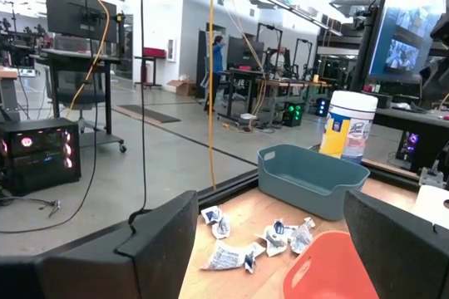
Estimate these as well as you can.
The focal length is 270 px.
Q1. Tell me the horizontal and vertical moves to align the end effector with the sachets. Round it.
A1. left 0.00 m, down 0.20 m

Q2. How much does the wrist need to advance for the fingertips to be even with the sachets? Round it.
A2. 0.21 m

